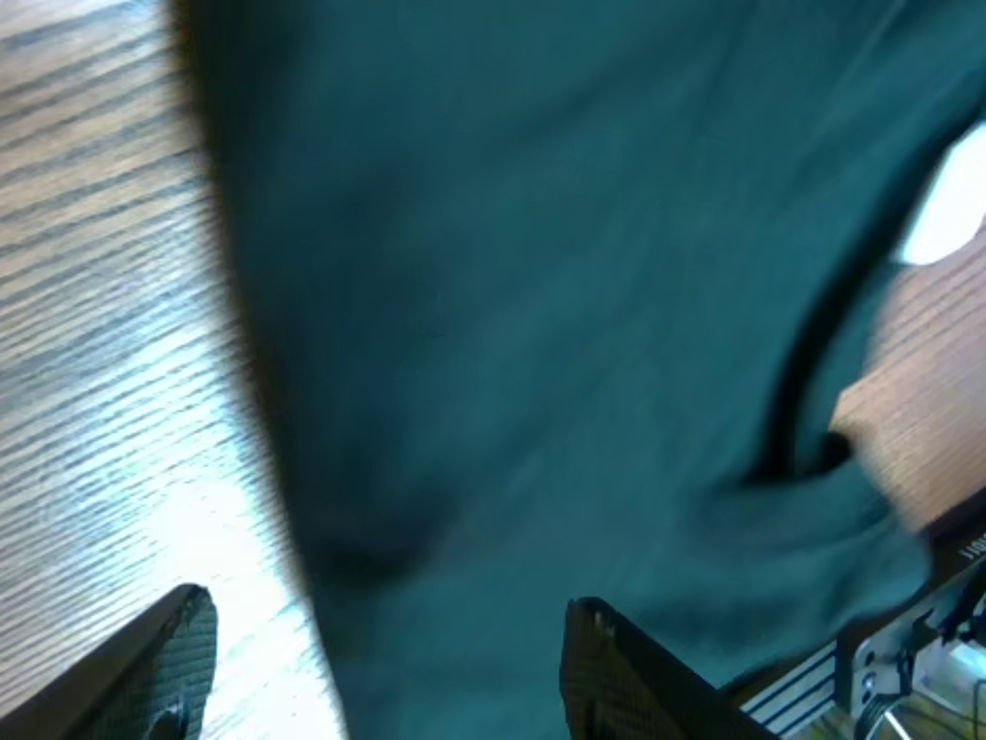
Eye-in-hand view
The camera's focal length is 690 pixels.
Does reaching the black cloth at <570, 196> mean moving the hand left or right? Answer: right
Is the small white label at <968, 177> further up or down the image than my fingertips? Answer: up
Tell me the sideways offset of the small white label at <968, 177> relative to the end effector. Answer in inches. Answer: right by 8.4 in
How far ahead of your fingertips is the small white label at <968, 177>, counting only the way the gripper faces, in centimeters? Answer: about 19.0 cm
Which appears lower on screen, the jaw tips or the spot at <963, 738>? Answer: the spot at <963, 738>
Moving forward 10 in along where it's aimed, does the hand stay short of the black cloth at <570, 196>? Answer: no
